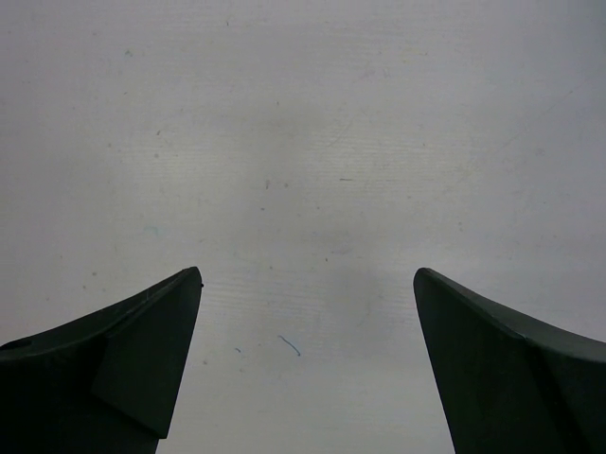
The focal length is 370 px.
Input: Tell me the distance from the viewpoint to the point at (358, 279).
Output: The point at (358, 279) sits 303 mm from the camera.
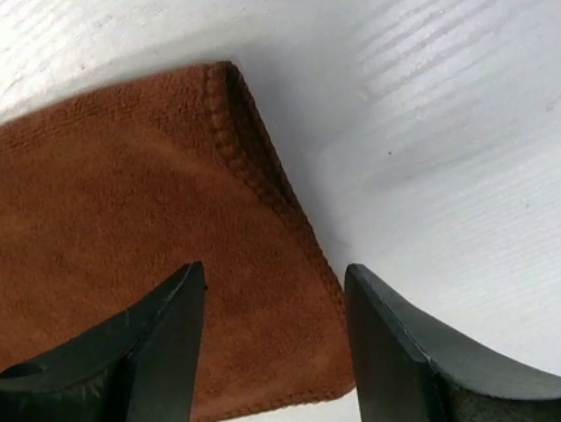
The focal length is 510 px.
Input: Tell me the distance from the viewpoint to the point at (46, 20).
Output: The point at (46, 20) sits 145 mm from the camera.
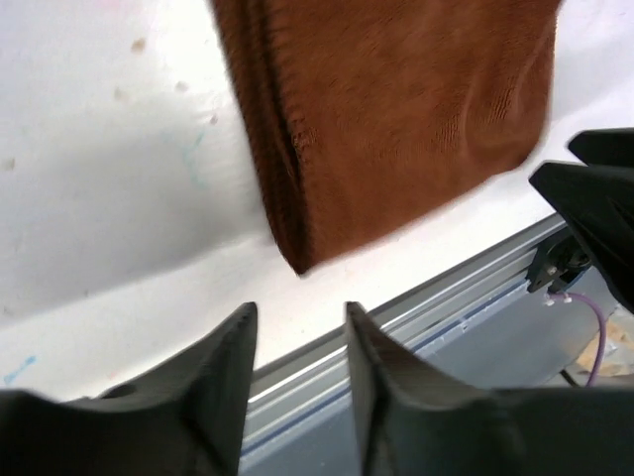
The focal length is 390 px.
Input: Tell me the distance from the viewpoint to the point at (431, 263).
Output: The point at (431, 263) sits 275 mm from the camera.
